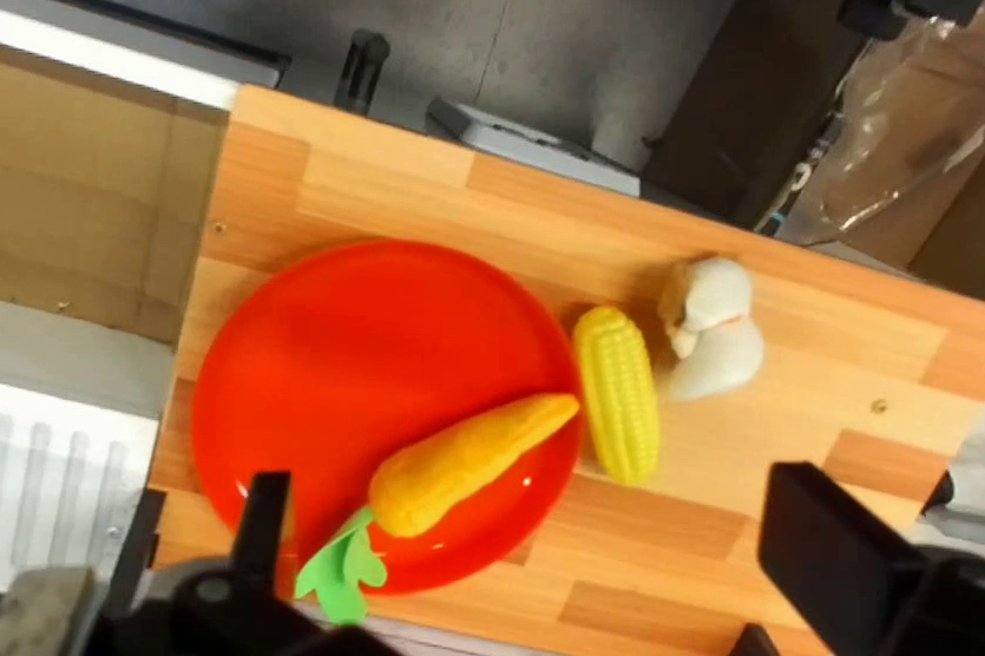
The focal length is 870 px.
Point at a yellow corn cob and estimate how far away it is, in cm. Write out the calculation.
Location: (608, 340)
Edges: (604, 305), (634, 484)
Apparent size = sqrt((634 - 604)^2 + (484 - 305)^2) = 181 px
Physical size ≈ 9.1 cm
Distance = focal length * physical size / apparent size = 870 * 9.1 / 181 = 43.7 cm
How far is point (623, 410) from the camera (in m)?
0.411
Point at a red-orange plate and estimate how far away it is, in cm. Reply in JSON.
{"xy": [388, 338], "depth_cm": 41.9}
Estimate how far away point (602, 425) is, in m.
0.417
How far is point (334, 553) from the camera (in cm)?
44.1
